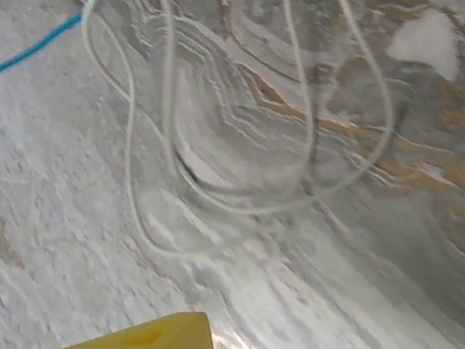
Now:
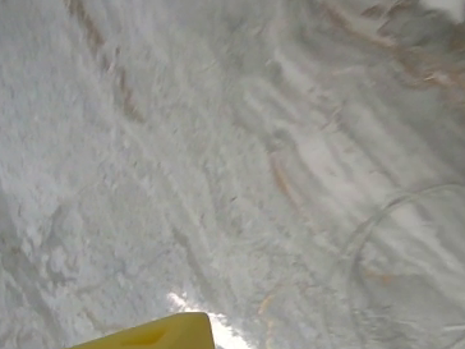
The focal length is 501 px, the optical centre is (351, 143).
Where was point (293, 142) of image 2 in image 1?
[223, 288]
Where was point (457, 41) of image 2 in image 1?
[451, 111]
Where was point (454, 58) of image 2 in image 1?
[449, 139]
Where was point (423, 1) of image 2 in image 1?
[391, 50]
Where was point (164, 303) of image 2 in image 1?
out of view
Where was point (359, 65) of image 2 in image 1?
[305, 162]
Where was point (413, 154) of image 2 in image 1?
[401, 302]
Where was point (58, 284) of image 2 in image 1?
out of view
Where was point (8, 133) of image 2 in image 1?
out of view
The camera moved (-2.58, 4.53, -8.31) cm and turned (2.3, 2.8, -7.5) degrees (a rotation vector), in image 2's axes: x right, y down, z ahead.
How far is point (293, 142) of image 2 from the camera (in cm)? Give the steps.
Same point in image 1: (223, 288)
Lens distortion: small
With the camera's turn undone = (223, 288) rotated by (-2.3, -2.8, 7.5) degrees = (175, 292)
Parallax in y = 292 − 142 = 150 px
Pixels from centre = 292 − 143 = 149 px
Depth = (focal length × move down − pixels from centre × move ahead) ÷ parallax = (501 × 4.53 − 149 × (-8.31)) ÷ 150 = (2269.53 − (-1238.19)) ÷ 150 = 3507.72 ÷ 150 = 23.4 cm
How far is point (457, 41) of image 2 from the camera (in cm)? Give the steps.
Same point in image 1: (451, 111)
Lens distortion: small
With the camera's turn undone = (451, 111) rotated by (-2.3, -2.8, 7.5) degrees = (428, 143)
Parallax in y = 143 − 41 = 102 px
Pixels from centre = 143 − 143 = 0 px
Depth = (focal length × move down − pixels from centre × move ahead) ÷ parallax = (501 × 4.53 − 0 × (-8.31)) ÷ 102 = (2269.53 − 0) ÷ 102 = 2269.53 ÷ 102 = 22.3 cm
